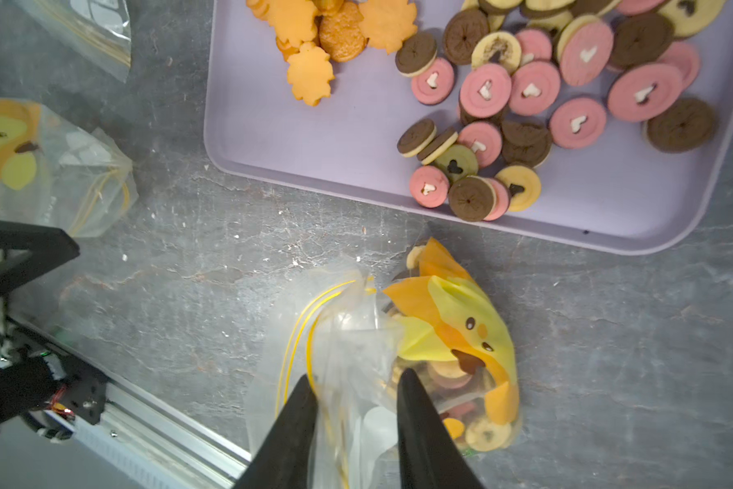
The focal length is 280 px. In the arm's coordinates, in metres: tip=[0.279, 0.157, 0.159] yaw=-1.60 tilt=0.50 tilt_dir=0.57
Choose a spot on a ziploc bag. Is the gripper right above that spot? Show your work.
Ziploc bag: at (48, 175)
Going straight down, the gripper lands at: (356, 395)
Error right in the picture ≈ -0.341 m
Error up in the picture ≈ 0.097 m
Picture right, in the arm's axes = (cos(yaw), sin(yaw)) = (cos(-1.60), sin(-1.60)) = (-0.029, -1.000)
Picture up, in the arm's axes = (-sin(yaw), cos(yaw)) = (1.000, -0.029)
Move = error right · picture right + error up · picture up = -0.341 · (-0.029, -1.000) + 0.097 · (1.000, -0.029) = (0.107, 0.338) m
New position = tip + move = (0.279, 0.157) + (0.107, 0.338) = (0.386, 0.495) m
Length of the move = √(0.107² + 0.338²) = 0.355 m
Lined up (within 0.02 m)? 0.355 ≥ 0.02, so no
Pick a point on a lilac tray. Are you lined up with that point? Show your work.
Lilac tray: at (624, 197)
Going straight down, the gripper lands at: (356, 395)
Error right in the picture ≈ 0.146 m
Error up in the picture ≈ 0.072 m
Picture right, in the arm's axes = (cos(yaw), sin(yaw)) = (cos(-1.60), sin(-1.60)) = (-0.029, -1.000)
Picture up, in the arm's axes = (-sin(yaw), cos(yaw)) = (1.000, -0.029)
Move = error right · picture right + error up · picture up = 0.146 · (-0.029, -1.000) + 0.072 · (1.000, -0.029) = (0.068, -0.148) m
New position = tip + move = (0.279, 0.157) + (0.068, -0.148) = (0.347, 0.009) m
Length of the move = √(0.068² + (-0.148)²) = 0.163 m
Lined up (within 0.02 m)? 0.163 ≥ 0.02, so no
